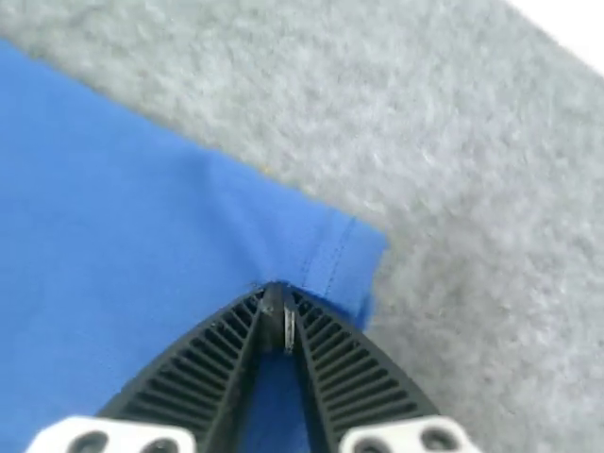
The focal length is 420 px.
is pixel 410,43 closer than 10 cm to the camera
no
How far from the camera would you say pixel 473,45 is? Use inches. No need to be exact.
8 in
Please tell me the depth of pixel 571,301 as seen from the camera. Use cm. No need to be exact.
18 cm
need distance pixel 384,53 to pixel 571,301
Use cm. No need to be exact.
13 cm
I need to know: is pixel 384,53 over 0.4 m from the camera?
no
